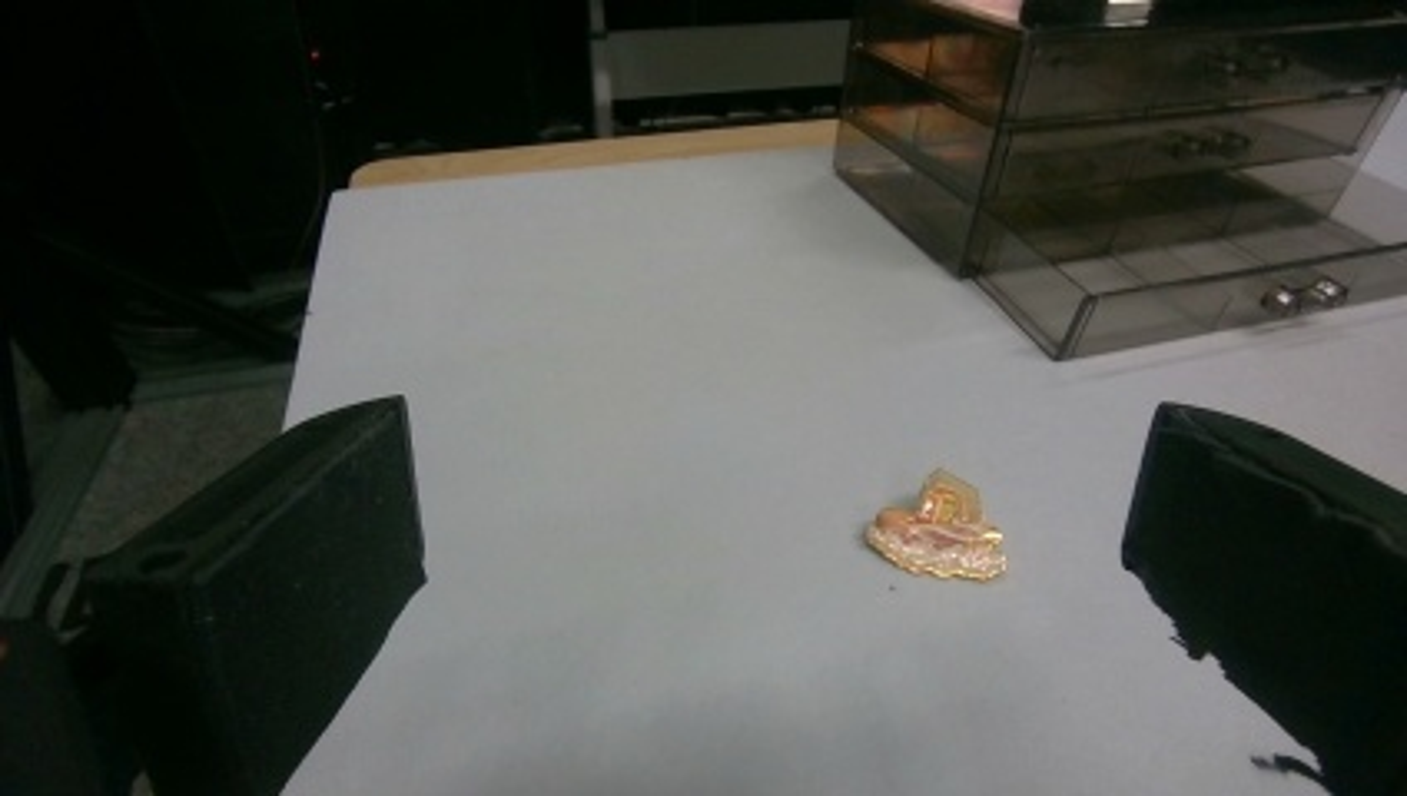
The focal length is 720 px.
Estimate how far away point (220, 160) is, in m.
1.229
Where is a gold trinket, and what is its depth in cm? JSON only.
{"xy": [937, 535], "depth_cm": 20.9}
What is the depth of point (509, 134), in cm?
163.6
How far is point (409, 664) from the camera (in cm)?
18.3
